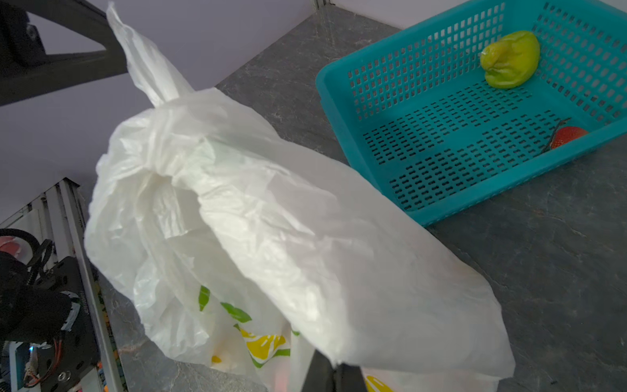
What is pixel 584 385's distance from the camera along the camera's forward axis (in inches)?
8.83

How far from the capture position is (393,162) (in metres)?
0.40

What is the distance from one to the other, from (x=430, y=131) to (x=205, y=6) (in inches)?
20.59

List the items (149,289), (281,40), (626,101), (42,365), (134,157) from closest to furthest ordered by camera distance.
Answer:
(134,157), (149,289), (626,101), (42,365), (281,40)

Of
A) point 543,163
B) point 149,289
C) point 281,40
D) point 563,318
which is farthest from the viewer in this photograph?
point 281,40

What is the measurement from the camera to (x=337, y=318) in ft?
0.24

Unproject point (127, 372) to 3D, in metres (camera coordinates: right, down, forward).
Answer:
(-0.233, 0.210, 0.359)

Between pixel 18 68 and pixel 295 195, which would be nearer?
pixel 295 195

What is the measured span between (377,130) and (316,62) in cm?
24.6

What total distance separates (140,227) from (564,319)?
36.5 centimetres

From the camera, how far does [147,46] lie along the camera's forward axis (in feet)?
0.43

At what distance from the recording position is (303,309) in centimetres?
7.4

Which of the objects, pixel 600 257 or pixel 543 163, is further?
pixel 600 257

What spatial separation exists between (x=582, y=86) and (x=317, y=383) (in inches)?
18.83

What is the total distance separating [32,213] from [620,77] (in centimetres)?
98.3

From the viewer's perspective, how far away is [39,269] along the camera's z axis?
17.85 inches

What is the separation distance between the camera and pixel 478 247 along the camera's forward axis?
0.31 meters

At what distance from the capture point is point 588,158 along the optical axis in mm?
318

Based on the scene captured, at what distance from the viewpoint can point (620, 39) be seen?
11.18 inches

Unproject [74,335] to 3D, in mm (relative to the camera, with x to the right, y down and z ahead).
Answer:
(-330, 182, 400)

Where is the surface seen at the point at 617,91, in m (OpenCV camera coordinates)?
(0.368, -0.118, 0.297)

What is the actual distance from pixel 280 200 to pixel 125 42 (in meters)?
0.12
